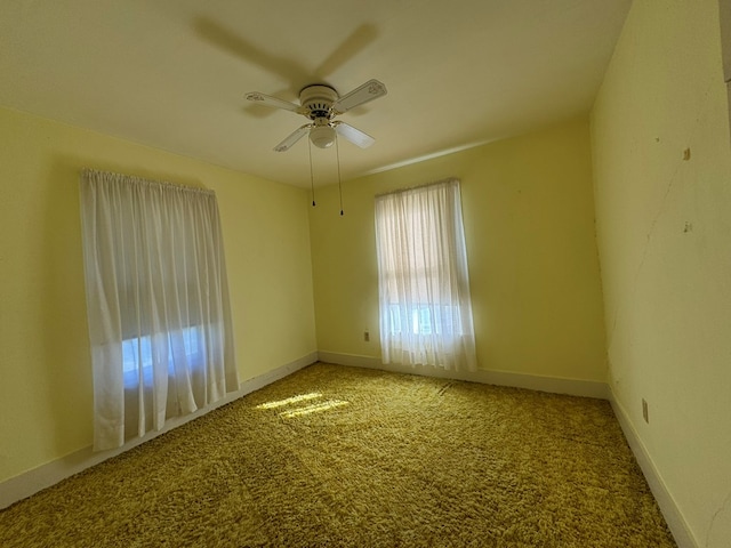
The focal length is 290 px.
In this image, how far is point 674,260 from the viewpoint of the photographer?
1.13 meters

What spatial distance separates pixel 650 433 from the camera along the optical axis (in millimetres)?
1504

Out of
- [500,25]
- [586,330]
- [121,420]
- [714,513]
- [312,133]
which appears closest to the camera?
[714,513]

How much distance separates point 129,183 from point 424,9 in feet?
7.70

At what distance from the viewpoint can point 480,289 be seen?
115 inches

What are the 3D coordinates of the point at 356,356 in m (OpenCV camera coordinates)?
(-0.11, 1.08, 3.71)

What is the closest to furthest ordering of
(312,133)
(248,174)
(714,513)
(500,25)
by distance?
(714,513) → (500,25) → (312,133) → (248,174)

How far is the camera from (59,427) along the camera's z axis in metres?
1.89

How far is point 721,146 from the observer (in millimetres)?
819

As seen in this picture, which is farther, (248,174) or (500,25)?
(248,174)

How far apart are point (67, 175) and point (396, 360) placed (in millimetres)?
3271

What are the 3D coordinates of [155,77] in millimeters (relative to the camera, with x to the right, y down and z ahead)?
(-1142, -1073, 1555)

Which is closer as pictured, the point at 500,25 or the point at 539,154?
the point at 500,25

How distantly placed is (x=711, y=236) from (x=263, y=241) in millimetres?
3390

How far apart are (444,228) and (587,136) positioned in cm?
137

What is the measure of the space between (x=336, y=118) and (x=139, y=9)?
1.22 metres

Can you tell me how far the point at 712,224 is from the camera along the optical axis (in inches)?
34.9

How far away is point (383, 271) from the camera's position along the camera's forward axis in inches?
133

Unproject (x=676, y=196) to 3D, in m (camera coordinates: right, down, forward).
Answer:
(1.18, -0.29, 1.09)

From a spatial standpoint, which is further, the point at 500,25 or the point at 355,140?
the point at 355,140

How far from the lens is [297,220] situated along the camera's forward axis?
12.7ft

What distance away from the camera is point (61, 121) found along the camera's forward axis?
1944mm

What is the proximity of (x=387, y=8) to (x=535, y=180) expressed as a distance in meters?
2.03
